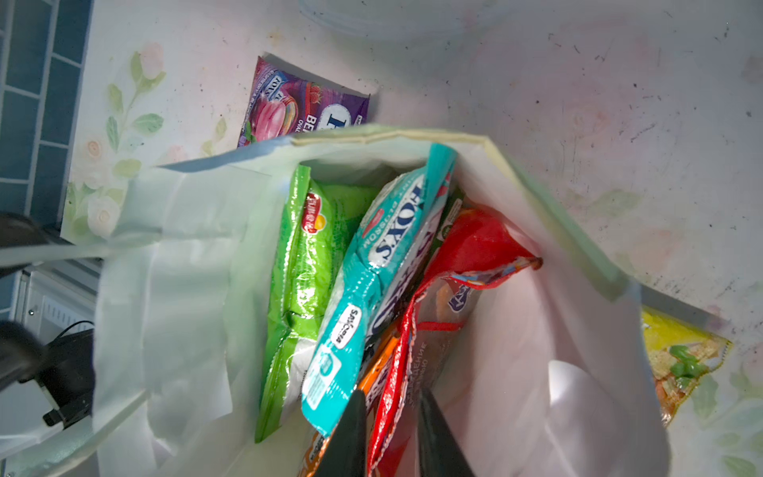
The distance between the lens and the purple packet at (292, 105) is 32.0 centimeters.
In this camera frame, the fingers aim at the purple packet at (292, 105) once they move up.
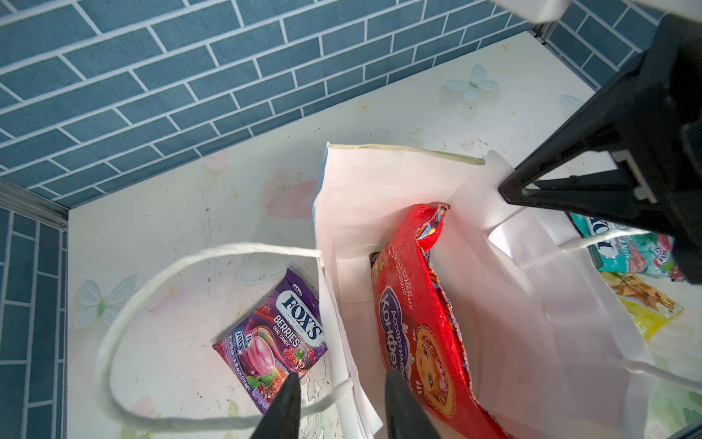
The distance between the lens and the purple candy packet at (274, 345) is 35.9 centimeters.
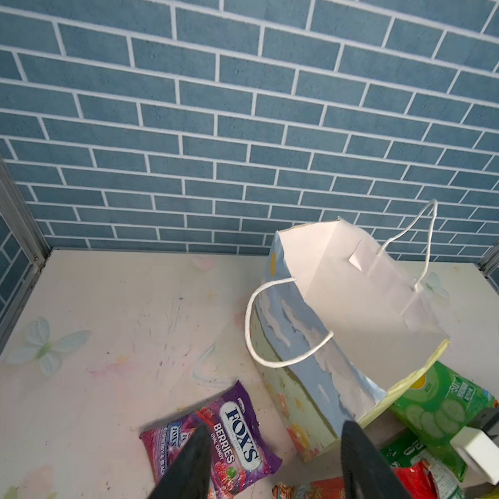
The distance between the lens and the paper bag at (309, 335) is 30.9 centimeters.
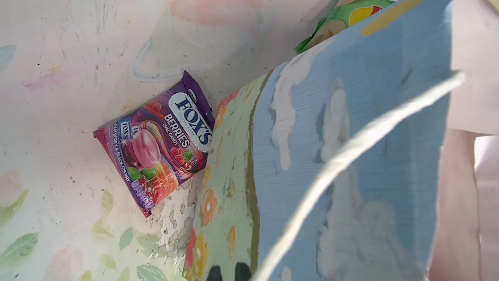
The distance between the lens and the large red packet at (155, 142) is 34.1 centimeters.
